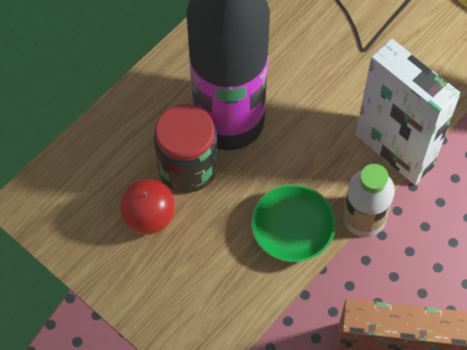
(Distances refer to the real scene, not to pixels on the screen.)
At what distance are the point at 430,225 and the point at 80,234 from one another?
0.413 m

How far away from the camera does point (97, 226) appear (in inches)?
53.79

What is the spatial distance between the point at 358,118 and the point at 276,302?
0.242 m

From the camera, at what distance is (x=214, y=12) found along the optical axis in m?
1.176

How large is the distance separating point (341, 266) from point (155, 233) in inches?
8.67

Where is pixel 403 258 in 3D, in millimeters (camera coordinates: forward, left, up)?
(1350, -199, -97)

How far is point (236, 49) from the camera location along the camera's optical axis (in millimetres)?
1199

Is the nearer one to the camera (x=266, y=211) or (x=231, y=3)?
(x=231, y=3)

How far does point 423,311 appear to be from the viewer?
1.233 m

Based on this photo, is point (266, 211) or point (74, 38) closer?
point (266, 211)

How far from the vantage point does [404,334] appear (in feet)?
4.011

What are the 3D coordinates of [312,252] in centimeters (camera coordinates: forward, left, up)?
(133.7, -9.1, -9.0)

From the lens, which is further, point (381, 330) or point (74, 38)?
point (74, 38)

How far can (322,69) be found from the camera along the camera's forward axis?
1.457m

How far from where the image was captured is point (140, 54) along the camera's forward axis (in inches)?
91.18

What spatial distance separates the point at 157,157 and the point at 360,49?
31.4 centimetres

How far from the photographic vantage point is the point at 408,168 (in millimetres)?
1368

